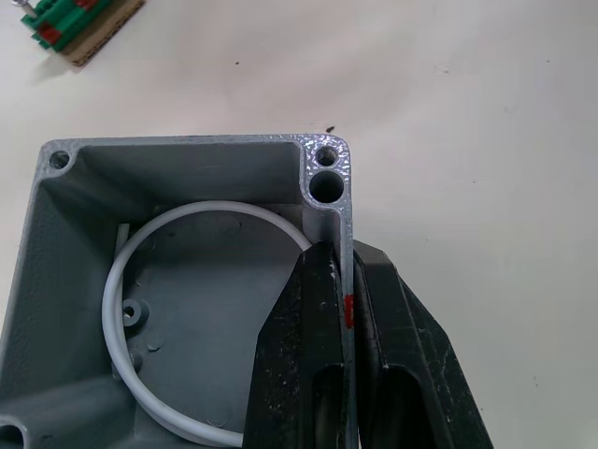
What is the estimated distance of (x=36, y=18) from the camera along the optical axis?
0.476 feet

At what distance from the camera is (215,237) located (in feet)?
0.358

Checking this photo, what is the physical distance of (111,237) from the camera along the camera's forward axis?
0.346 ft

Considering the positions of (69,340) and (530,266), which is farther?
(530,266)

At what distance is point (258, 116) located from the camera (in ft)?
0.468

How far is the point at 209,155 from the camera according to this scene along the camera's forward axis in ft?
0.277

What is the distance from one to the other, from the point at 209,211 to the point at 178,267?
1.9 cm

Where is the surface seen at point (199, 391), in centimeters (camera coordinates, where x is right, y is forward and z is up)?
(-2.7, 9.7, -4.5)

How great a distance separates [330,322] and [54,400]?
6.5 cm

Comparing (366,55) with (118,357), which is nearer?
(118,357)

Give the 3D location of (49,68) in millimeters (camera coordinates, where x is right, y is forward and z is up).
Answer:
(-114, 166, 71)

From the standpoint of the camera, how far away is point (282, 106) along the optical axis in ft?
0.470

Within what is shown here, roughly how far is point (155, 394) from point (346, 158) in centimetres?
7.8

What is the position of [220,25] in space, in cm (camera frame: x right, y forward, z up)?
(-3.5, 16.1, 8.7)

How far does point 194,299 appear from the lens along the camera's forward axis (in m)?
0.106

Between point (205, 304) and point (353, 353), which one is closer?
point (353, 353)

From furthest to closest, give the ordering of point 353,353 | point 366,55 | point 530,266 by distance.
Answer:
point 366,55, point 530,266, point 353,353

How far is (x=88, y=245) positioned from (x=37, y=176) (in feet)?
0.073

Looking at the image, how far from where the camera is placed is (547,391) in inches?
4.05

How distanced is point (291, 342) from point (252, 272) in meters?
0.046

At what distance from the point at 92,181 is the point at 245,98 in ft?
0.246

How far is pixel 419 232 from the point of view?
0.395ft

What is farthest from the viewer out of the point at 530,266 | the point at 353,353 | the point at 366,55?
the point at 366,55
